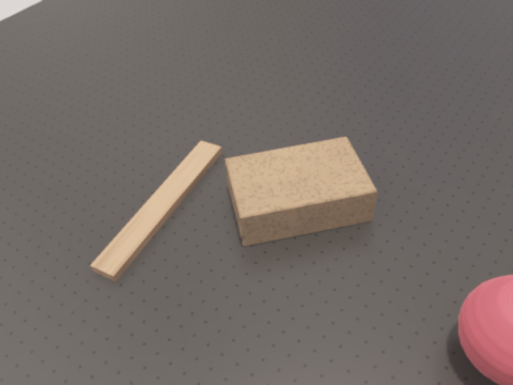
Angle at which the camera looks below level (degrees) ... 45
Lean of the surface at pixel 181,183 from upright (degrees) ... 89
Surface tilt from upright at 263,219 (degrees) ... 1
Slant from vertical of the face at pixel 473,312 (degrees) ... 28
